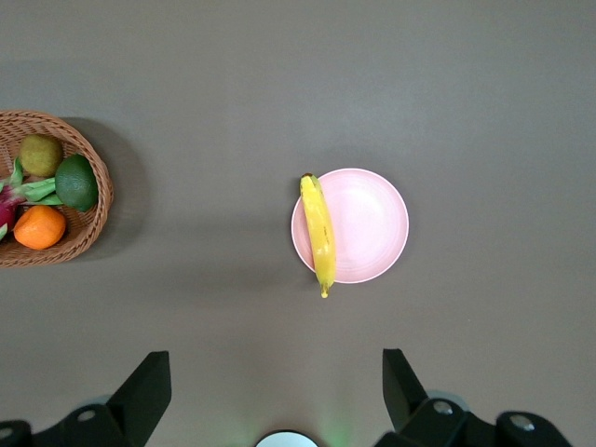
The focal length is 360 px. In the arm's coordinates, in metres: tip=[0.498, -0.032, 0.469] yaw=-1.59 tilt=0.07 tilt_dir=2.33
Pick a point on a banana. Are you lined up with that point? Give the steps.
Banana: pixel (319, 225)
Going straight down, the gripper lands at: (303, 217)
Offset right in the image ≈ 0.027 m
Offset up in the image ≈ -0.008 m
Image right, in the arm's axes = (cos(yaw), sin(yaw)) = (cos(-1.59), sin(-1.59)) = (-0.019, -1.000)
Image up, in the arm's axes = (-sin(yaw), cos(yaw)) = (1.000, -0.019)
Move = offset right × image right + offset up × image up = 0.027 × (-0.019, -1.000) + (-0.008) × (1.000, -0.019) = (-0.009, -0.027) m
Target = tip + move = (0.498, -0.032) + (-0.009, -0.027) = (0.489, -0.059) m
Length of the move = √((-0.009)² + (-0.027)²) = 0.028 m
Lined up (within 0.02 m)? 0.028 ≥ 0.02, so no
